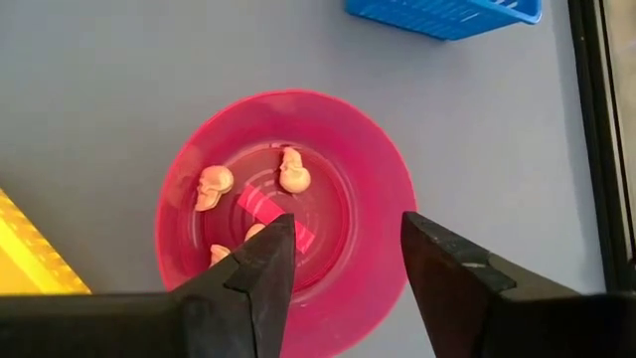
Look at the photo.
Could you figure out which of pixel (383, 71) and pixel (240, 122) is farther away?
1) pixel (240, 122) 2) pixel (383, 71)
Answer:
2
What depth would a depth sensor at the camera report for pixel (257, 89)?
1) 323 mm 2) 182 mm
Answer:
2
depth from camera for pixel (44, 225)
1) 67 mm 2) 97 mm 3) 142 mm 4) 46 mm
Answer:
3
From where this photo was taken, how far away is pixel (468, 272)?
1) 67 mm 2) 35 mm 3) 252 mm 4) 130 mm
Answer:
1
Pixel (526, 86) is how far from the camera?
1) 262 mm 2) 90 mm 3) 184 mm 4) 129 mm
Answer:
1
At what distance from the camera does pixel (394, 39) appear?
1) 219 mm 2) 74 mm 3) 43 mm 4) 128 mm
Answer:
1
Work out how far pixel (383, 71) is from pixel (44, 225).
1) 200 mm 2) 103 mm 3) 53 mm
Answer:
1
